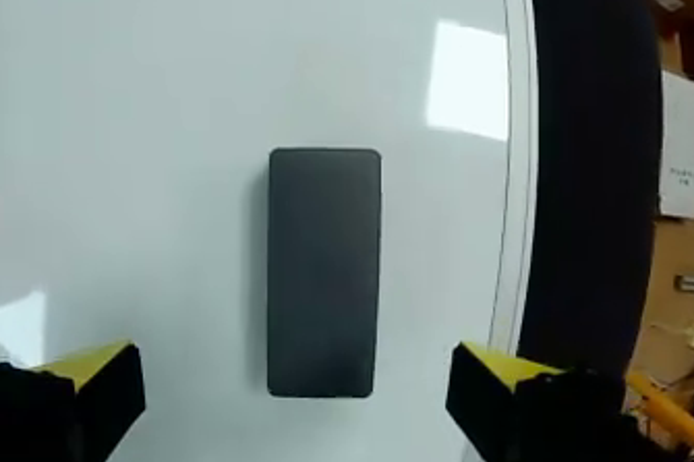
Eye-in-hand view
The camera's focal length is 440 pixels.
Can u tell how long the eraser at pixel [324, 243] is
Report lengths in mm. ~109 mm
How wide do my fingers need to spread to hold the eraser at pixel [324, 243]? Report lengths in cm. ~4.7 cm
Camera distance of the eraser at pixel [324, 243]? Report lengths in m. ~0.182 m
